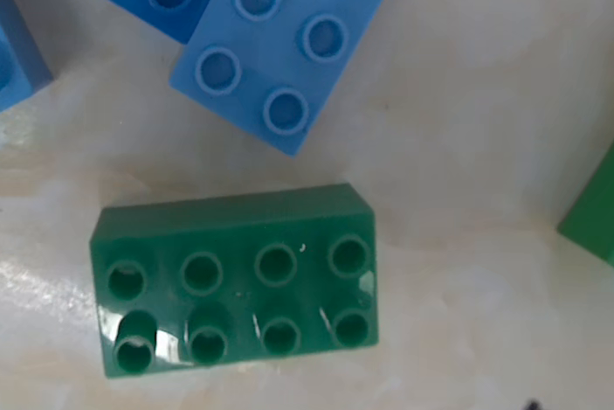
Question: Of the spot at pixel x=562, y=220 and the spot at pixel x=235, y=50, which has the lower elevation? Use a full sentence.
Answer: The one that's lower is the spot at pixel x=562, y=220.

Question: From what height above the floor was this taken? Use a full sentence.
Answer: The camera is 145 millimetres above the floor.

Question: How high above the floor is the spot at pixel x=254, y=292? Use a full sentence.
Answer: Measured up from the floor, the spot at pixel x=254, y=292 is at 22 millimetres.

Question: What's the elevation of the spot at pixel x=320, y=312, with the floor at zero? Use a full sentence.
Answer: The spot at pixel x=320, y=312 is 24 millimetres above the floor.

